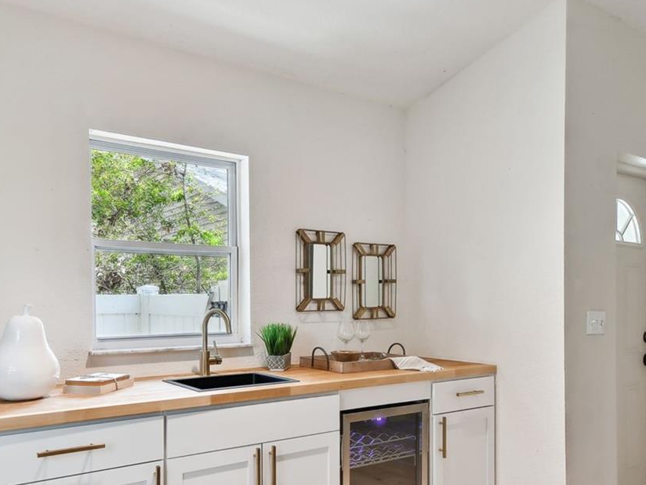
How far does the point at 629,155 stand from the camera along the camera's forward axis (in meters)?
3.21

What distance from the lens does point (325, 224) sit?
3.30 metres

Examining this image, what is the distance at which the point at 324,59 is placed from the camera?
3.11m

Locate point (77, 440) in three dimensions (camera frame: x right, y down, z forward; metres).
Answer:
(-0.79, 0.64, 1.74)

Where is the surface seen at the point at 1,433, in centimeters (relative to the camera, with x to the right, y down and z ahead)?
(-96, 57, 161)

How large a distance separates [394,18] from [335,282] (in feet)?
4.62

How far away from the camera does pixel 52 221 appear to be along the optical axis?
2393 millimetres

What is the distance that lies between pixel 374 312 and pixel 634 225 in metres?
1.70

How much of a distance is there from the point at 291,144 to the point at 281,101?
0.77ft

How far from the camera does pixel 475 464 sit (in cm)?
289

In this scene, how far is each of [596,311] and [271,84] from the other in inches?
81.9

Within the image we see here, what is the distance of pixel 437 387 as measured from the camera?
279cm

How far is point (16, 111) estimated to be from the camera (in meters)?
2.36

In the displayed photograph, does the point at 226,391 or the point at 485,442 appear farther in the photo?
the point at 485,442

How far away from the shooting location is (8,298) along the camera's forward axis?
2243mm

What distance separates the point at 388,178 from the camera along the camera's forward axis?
3646 millimetres

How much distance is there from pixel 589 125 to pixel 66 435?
2760 millimetres

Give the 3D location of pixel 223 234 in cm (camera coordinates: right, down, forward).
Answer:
(-53, -3, 301)

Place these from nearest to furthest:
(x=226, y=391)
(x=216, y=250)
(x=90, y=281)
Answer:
(x=226, y=391), (x=90, y=281), (x=216, y=250)

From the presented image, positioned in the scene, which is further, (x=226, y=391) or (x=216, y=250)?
(x=216, y=250)

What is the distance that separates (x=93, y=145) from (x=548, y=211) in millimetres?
2201

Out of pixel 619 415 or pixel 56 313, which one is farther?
pixel 619 415

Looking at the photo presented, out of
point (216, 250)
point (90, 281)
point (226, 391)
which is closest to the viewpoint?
point (226, 391)
